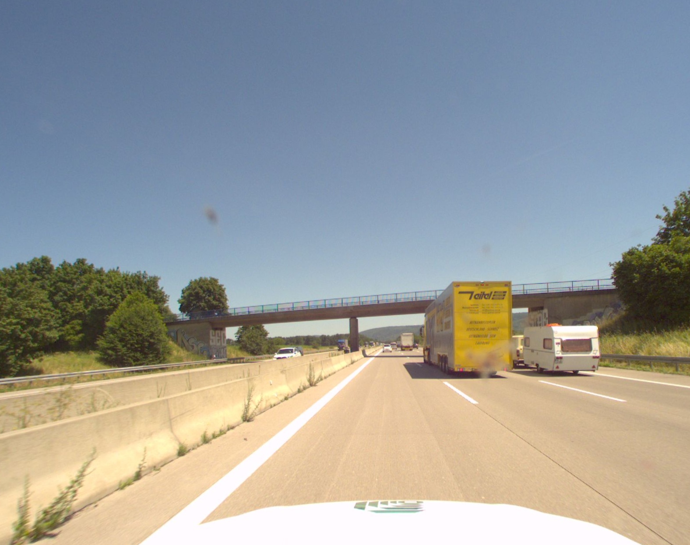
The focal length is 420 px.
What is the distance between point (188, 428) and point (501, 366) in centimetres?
1312

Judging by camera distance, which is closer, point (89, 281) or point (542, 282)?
point (542, 282)

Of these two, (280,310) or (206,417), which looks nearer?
(206,417)

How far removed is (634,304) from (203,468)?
132 feet

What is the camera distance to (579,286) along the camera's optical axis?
46.2 metres

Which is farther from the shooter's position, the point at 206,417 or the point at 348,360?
the point at 348,360

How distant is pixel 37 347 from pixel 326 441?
3653cm

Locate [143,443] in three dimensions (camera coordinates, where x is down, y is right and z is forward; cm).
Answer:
(216, -254, 539)

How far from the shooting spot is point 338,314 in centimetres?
5419

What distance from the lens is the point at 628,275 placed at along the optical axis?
112ft

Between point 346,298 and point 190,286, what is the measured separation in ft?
120

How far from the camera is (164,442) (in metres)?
5.76

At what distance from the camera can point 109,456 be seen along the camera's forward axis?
4709 millimetres

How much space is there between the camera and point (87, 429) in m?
4.53

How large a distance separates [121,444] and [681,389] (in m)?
14.4

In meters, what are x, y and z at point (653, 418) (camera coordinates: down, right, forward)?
(2.69, 5.84, 7.22)

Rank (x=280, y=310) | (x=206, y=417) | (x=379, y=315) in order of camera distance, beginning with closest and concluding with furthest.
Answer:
(x=206, y=417) < (x=379, y=315) < (x=280, y=310)

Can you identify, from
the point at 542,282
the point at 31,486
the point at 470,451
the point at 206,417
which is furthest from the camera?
the point at 542,282

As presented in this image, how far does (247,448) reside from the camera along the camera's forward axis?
6.05 metres

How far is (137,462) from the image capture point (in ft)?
16.5

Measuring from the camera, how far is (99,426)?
4.73 metres

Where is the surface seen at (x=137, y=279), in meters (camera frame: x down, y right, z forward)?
(1.33, -28.36, 62.38)

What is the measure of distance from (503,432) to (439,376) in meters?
12.3
